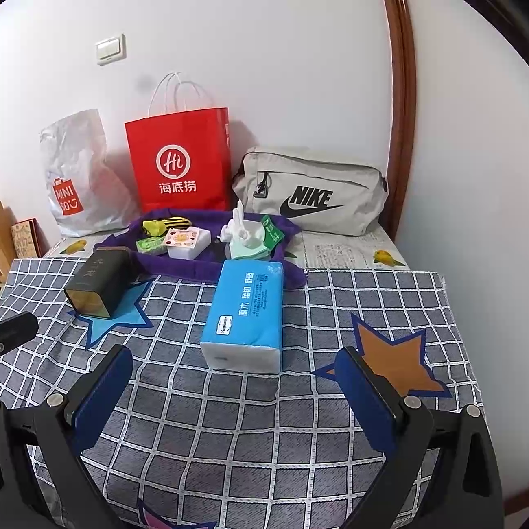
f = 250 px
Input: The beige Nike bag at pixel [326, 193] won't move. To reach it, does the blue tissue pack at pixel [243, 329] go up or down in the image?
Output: up
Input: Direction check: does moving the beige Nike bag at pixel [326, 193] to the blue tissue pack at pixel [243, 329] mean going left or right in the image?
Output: left
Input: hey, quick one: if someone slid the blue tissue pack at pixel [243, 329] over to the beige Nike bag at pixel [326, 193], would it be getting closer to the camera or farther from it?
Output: farther
